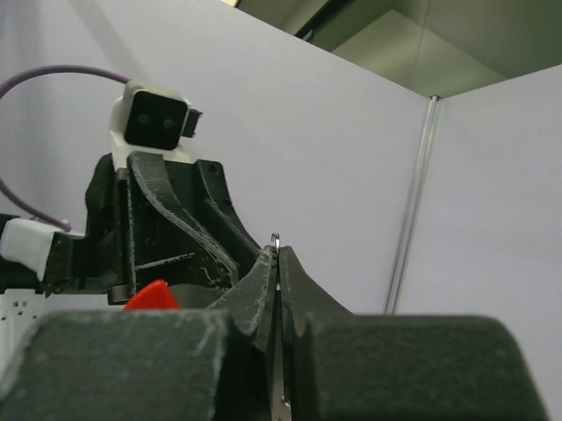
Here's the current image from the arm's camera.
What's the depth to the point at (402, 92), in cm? 94.4 cm.
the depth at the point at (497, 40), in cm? 131.2 cm.
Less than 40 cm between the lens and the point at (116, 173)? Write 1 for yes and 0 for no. 1
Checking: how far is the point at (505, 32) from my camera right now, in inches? 50.8 in.
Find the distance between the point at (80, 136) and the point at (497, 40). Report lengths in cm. 148.5 cm.
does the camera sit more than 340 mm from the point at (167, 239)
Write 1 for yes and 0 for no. 0
